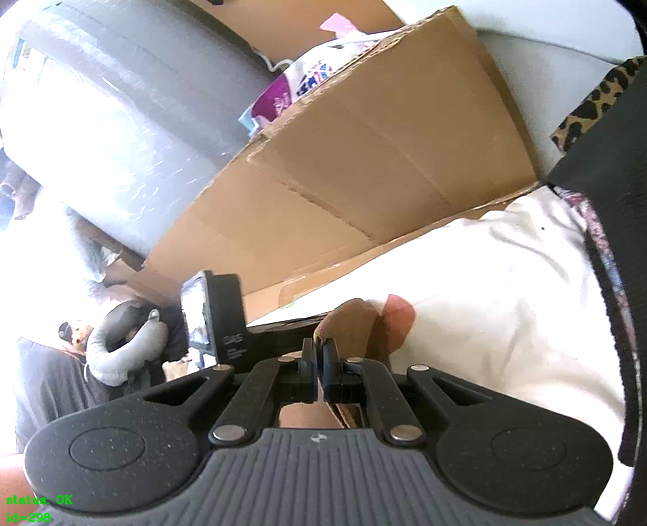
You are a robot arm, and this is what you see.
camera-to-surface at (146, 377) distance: 565 mm.
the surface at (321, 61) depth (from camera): 262 mm.
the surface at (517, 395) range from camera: 176 mm.
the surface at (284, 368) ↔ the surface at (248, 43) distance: 600 mm.
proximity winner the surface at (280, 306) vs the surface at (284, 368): The surface at (284, 368).
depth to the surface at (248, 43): 437 mm.
